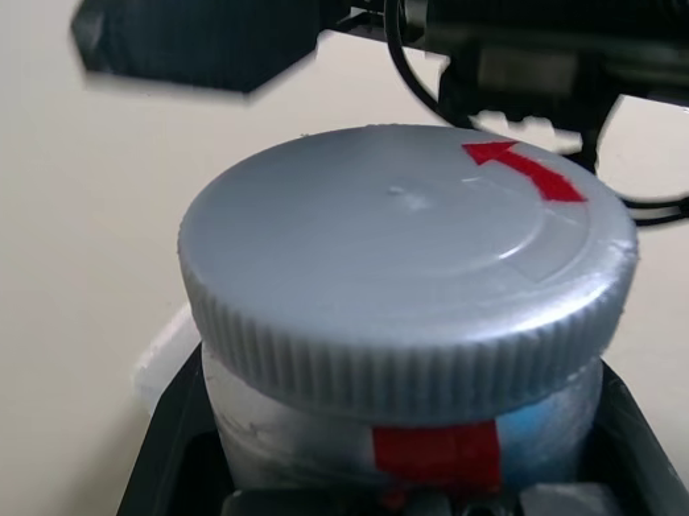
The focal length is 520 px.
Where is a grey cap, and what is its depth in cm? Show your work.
Position in the image: (400, 275)
Endpoints: (181, 267), (630, 283)
Size in pixels = √((630 − 181)² + (283 − 267)²) = 449 px
Physical size ≈ 5.4 cm
Depth = focal length × physical size / size in pixels = 520 × 5.4 / 449 = 6.3 cm
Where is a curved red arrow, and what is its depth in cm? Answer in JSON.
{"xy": [556, 189], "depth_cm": 7.4}
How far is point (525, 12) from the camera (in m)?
0.11
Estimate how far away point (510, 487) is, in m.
0.06
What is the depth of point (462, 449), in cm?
6.1
